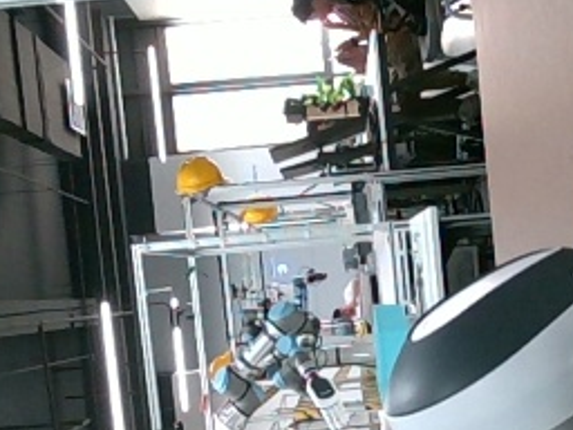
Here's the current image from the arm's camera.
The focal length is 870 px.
Pixel [542, 213] is at a depth of 110.4 cm.
The vector from pixel [549, 72] to pixel [511, 359] has a length of 85.1 cm.
The depth of pixel [511, 359] is 24.1 cm.
Pixel [529, 283] sits 24.8 cm from the camera.
